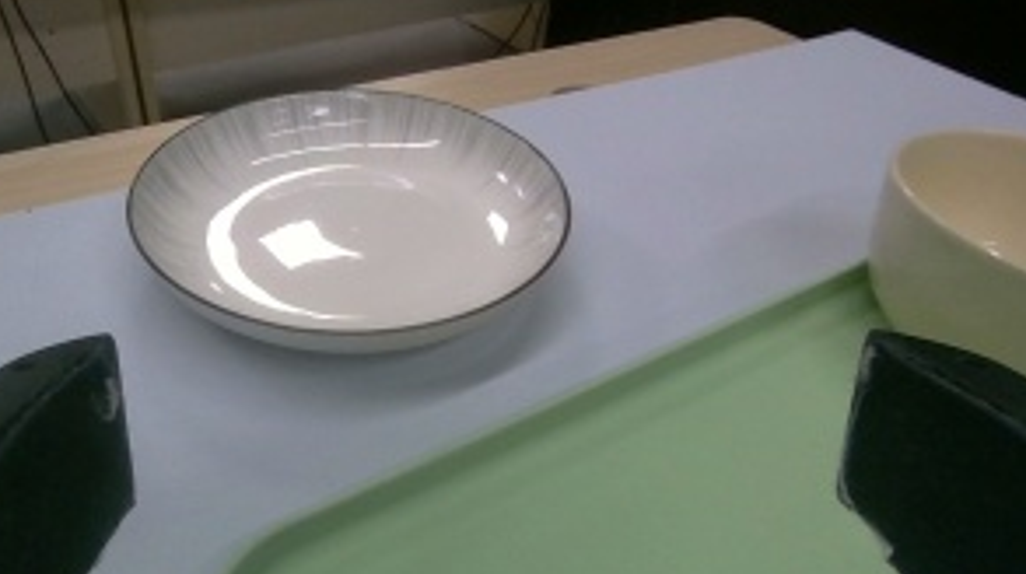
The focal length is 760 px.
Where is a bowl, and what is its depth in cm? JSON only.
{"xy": [351, 215], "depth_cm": 34.6}
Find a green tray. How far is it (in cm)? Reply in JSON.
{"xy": [618, 572], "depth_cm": 22.0}
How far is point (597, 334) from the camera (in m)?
0.302
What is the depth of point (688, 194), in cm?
38.6
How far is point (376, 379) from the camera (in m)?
0.277
